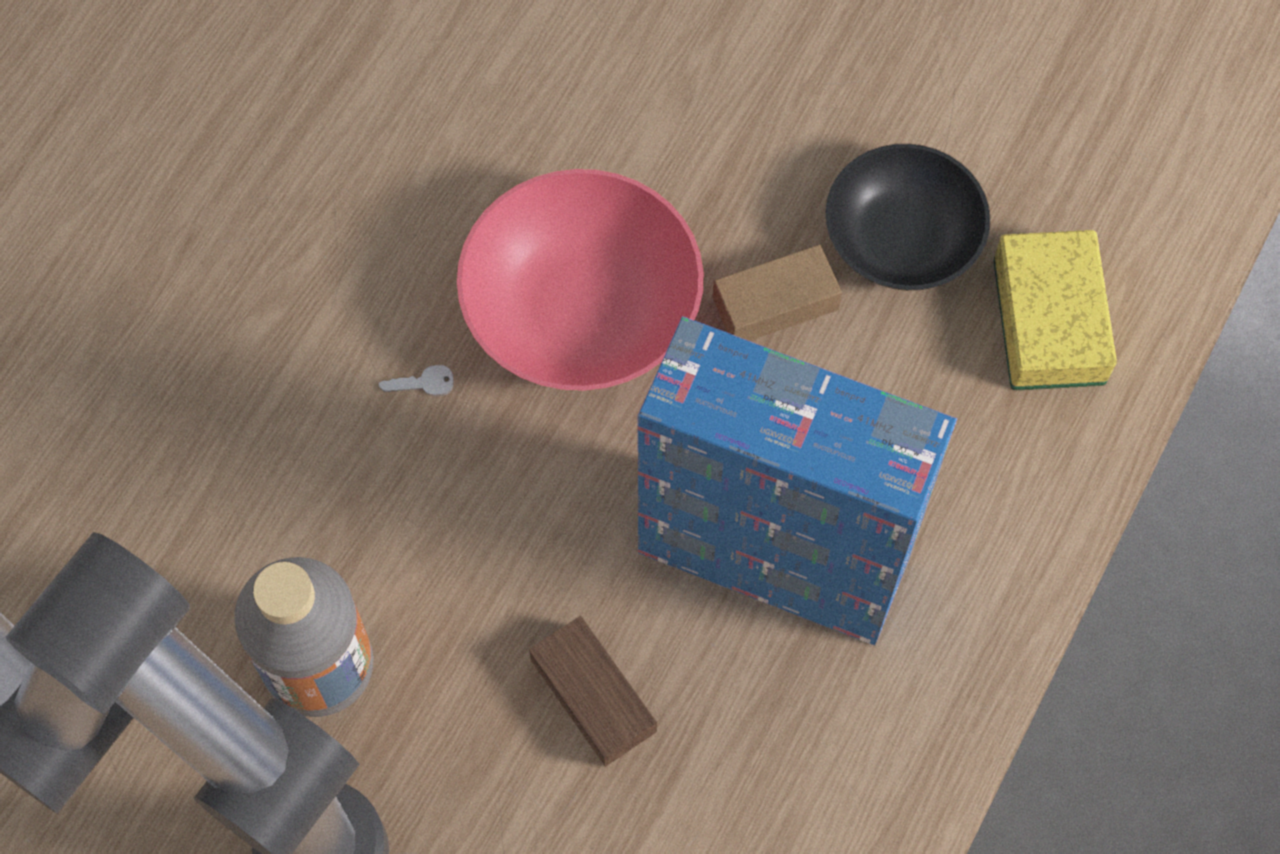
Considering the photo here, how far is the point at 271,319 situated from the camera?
136.3 cm

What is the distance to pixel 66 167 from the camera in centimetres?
140.4

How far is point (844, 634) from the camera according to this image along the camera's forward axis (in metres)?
1.286

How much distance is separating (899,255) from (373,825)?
0.477 metres

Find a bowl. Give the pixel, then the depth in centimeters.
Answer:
[579, 279], 136.9 centimeters

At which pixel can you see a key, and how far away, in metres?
(424,382), 1.343 metres

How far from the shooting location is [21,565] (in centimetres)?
130.2

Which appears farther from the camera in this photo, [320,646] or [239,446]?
[239,446]

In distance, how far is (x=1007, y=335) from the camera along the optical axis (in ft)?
4.408

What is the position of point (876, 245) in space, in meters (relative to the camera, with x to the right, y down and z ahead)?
(0.147, -0.113, 1.378)

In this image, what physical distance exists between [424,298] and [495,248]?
0.181 ft

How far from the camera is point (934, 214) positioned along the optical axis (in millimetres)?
1386

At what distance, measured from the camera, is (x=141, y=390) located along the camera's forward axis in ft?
4.413

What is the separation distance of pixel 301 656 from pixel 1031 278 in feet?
1.622

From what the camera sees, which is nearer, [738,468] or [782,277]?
[738,468]

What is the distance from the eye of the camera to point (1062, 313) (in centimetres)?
132.8

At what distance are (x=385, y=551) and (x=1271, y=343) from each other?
1128 millimetres

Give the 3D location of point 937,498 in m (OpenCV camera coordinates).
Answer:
(0.177, 0.043, 1.318)

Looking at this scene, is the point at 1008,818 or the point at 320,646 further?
the point at 1008,818
